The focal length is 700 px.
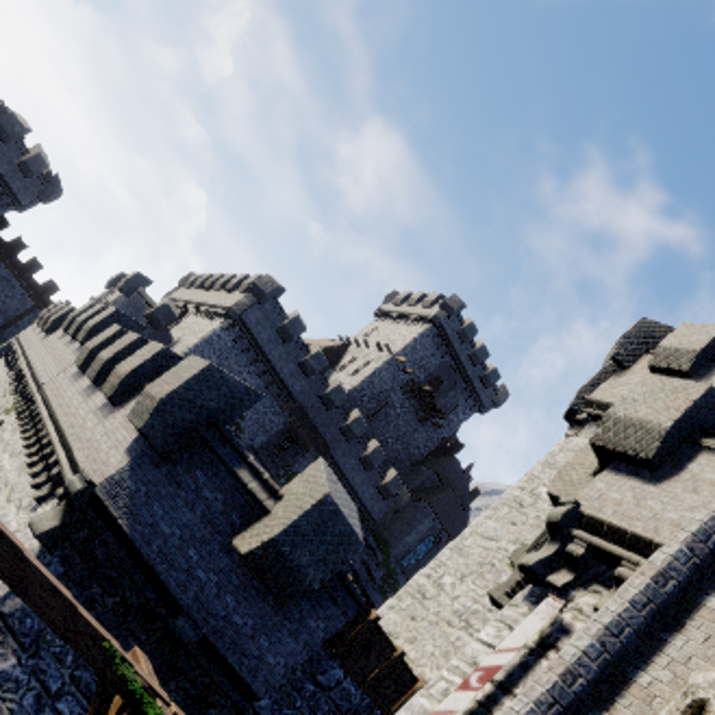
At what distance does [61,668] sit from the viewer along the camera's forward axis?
11499mm

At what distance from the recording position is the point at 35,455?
18177mm

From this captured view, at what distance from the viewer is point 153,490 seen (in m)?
12.6

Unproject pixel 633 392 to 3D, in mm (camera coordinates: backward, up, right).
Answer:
(-12914, -677, 5043)

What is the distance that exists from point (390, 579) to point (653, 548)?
154ft

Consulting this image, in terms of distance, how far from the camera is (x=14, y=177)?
50.7m

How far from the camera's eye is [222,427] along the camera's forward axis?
13082 mm

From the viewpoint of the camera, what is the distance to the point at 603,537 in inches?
439

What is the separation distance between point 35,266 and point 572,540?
5369cm

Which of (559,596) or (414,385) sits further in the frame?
(414,385)

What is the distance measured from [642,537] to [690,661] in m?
1.97

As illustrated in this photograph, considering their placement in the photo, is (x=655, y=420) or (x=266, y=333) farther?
(x=266, y=333)

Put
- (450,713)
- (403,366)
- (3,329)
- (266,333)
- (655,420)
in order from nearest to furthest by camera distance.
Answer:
1. (450,713)
2. (655,420)
3. (266,333)
4. (3,329)
5. (403,366)

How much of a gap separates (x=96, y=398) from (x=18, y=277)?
4164 centimetres

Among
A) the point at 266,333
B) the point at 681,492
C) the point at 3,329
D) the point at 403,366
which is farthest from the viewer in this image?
the point at 403,366

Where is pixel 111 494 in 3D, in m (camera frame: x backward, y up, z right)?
(-12.52, -2.54, -4.54)

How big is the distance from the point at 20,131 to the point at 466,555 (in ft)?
150

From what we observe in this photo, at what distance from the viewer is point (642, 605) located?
9.60m

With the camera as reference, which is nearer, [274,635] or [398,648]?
[274,635]

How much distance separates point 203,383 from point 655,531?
8.10 meters

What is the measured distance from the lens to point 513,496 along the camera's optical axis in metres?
19.1

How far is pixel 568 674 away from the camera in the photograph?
915 centimetres

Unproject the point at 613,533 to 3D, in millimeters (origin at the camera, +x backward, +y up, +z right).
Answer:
(-10986, -2818, 4047)
